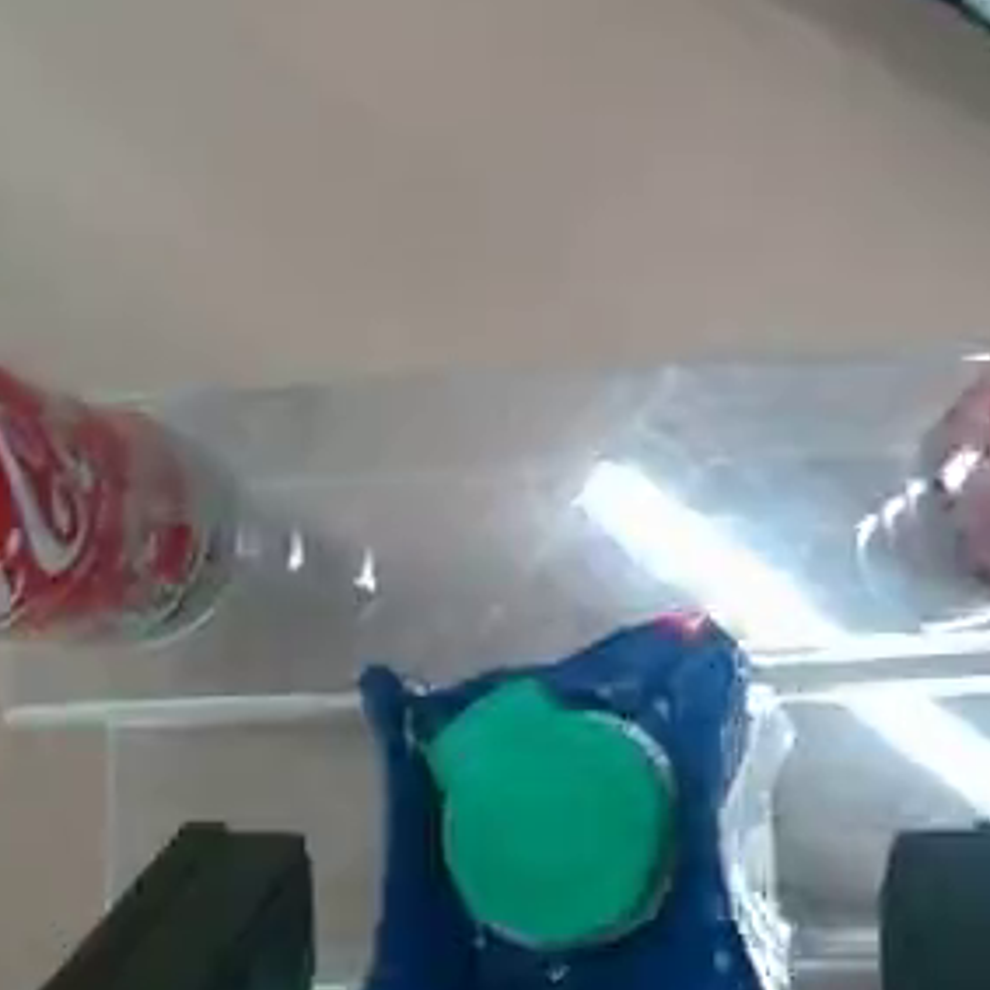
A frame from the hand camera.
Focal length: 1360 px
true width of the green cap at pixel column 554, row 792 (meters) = 0.031
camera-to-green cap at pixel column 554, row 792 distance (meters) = 0.186
